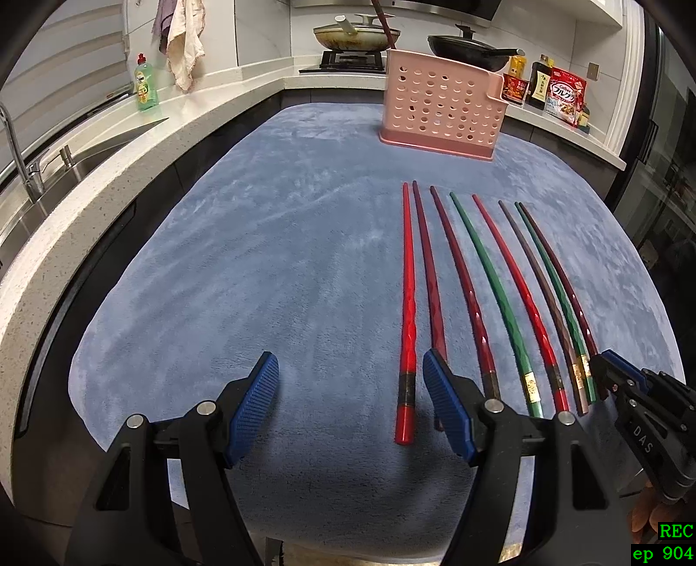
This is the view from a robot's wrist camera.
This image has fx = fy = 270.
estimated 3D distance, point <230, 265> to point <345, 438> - 5.7 inches
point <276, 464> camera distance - 4.3 inches
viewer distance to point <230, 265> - 7.4 inches
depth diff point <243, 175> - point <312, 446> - 6.4 inches
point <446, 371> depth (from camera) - 3.8 inches
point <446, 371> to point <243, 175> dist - 11.5 inches
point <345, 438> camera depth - 4.7 inches
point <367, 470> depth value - 4.3 inches
